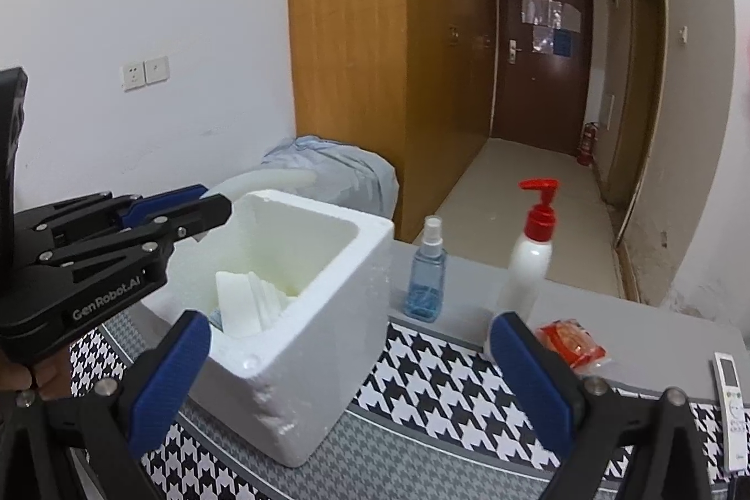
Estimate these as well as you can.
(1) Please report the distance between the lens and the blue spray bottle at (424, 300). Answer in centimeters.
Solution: 37.2 cm
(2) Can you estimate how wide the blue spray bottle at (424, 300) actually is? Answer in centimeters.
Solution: 3.8 cm
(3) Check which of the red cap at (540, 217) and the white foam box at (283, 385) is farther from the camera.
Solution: The red cap
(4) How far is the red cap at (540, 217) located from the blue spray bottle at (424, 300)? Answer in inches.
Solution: 6.6 in
